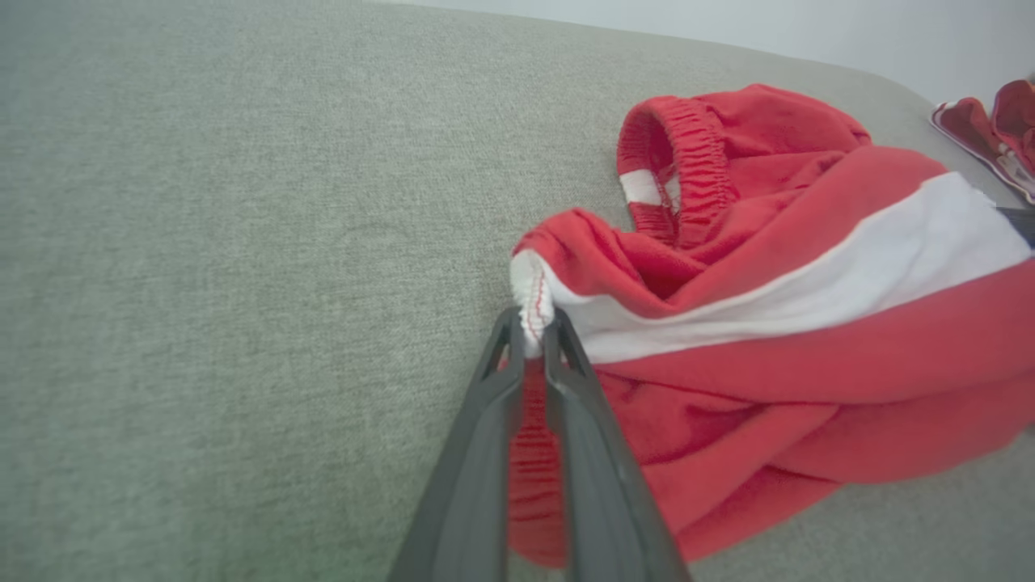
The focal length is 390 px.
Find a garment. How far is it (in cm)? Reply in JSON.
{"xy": [803, 316], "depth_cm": 10.8}
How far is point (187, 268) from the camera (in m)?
0.11
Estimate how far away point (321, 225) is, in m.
0.13
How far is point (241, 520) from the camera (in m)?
0.08
